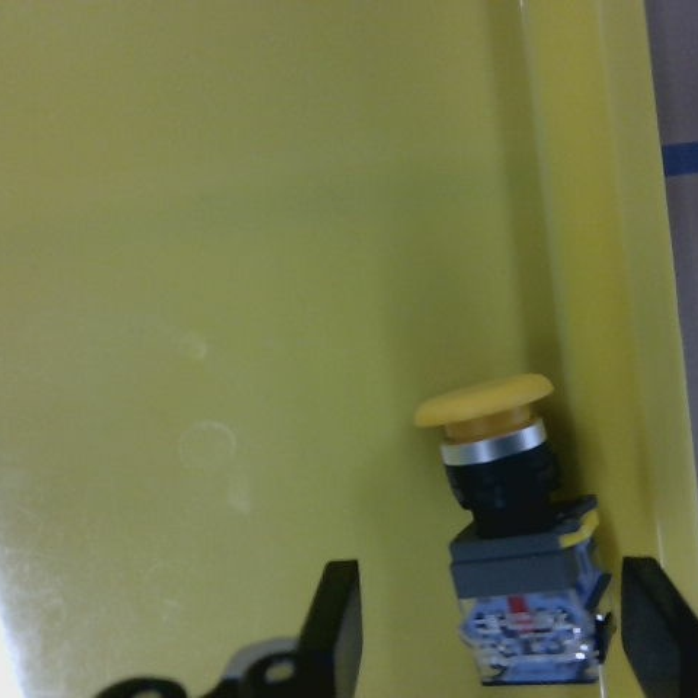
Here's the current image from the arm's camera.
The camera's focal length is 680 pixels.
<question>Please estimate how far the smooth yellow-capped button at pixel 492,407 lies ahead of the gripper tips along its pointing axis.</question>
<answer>Still 0.9 inches.</answer>
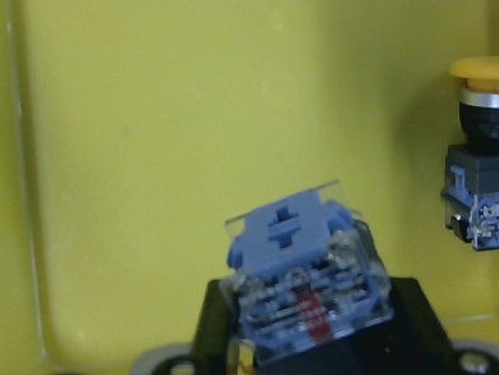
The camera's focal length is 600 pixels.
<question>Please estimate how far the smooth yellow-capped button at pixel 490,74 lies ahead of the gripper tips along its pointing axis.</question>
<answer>Still 3.4 inches.</answer>
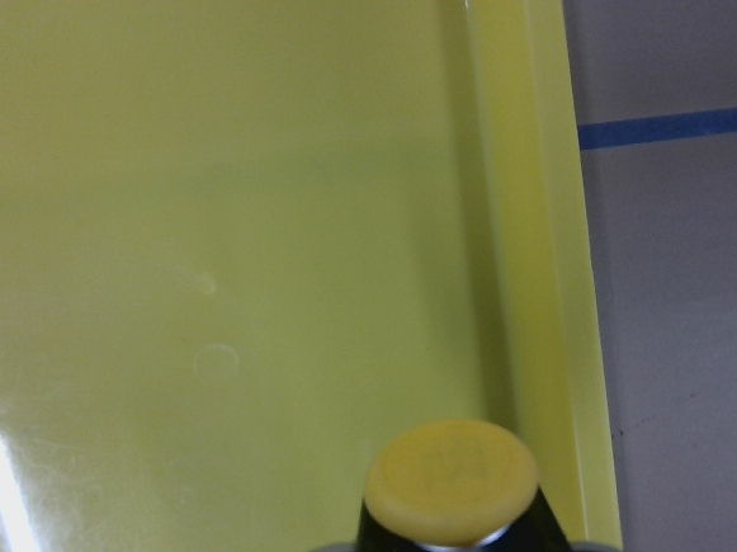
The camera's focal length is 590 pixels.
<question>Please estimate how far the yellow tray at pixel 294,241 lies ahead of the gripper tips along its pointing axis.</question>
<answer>Still 2.4 inches.</answer>
